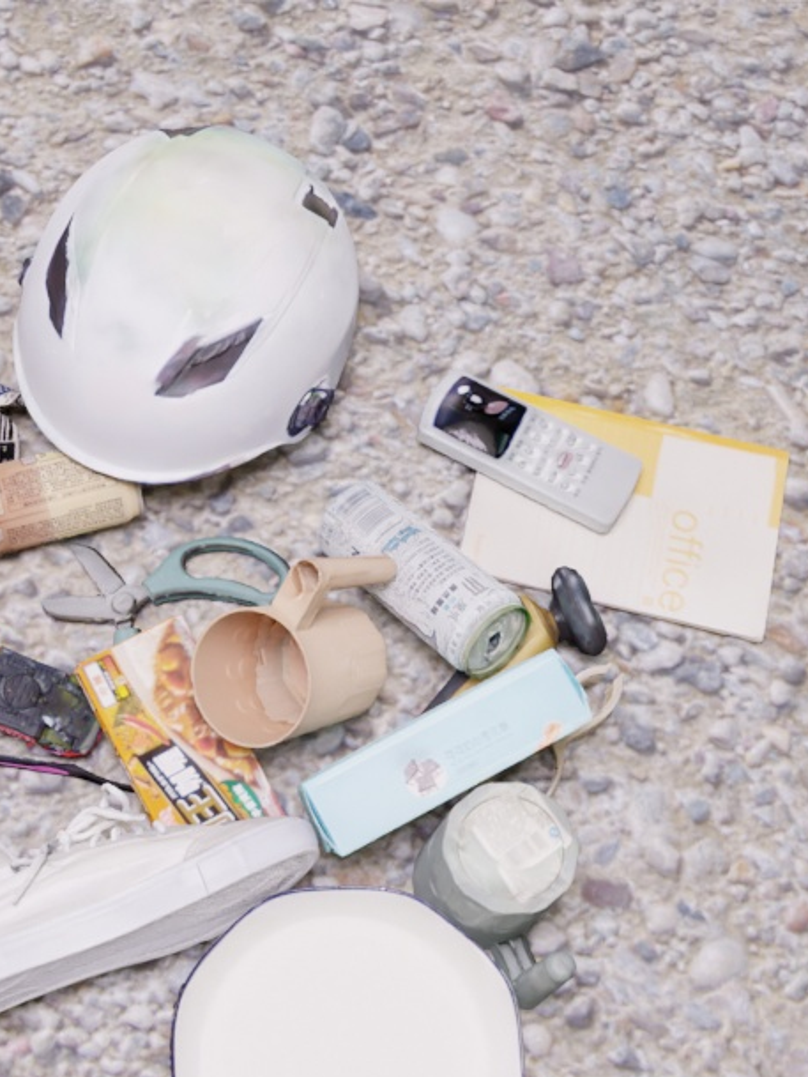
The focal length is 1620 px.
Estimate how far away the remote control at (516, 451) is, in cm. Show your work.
Edge pixels: (429, 399), (628, 501)
Actual span across the line of sight ≈ 15.1 cm
Apparent span = sqrt((628 - 429)^2 + (501 - 399)^2) = 224 px
Depth = focal length * actual span / apparent span = 1620 * 15.1 / 224 = 109.2 cm
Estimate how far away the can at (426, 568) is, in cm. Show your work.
Edge pixels: (327, 505), (515, 653)
Actual span across the line of sight ≈ 15.2 cm
Apparent span = sqrt((515 - 327)^2 + (653 - 505)^2) = 239 px
Depth = focal length * actual span / apparent span = 1620 * 15.2 / 239 = 103.0 cm
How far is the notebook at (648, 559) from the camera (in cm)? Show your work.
Edge pixels: (474, 478), (777, 549)
Actual span across the line of sight ≈ 21.1 cm
Apparent span = sqrt((777 - 474)^2 + (549 - 478)^2) = 311 px
Depth = focal length * actual span / apparent span = 1620 * 21.1 / 311 = 109.9 cm
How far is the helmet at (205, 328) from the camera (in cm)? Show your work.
Edge pixels: (190, 129), (190, 481)
Actual span across the line of sight ≈ 22.9 cm
Apparent span = 481 - 129 = 352 px
Depth = focal length * actual span / apparent span = 1620 * 22.9 / 352 = 105.4 cm
